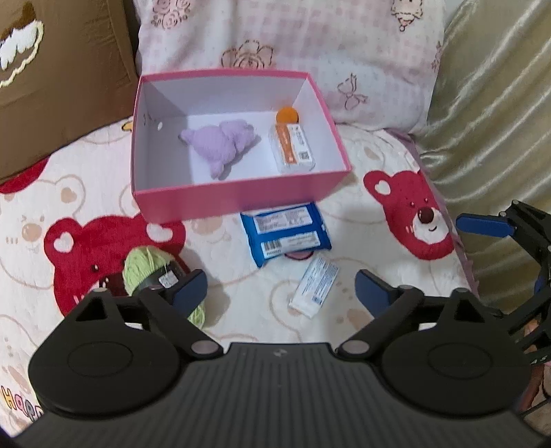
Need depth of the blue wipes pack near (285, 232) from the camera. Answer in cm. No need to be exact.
38 cm.
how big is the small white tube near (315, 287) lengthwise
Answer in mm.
89 mm.
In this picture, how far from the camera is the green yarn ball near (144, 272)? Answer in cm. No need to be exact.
26 cm.
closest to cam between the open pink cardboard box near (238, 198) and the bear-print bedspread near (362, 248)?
The open pink cardboard box.
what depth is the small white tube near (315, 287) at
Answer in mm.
355 mm.
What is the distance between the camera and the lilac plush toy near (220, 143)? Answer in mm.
385 mm.
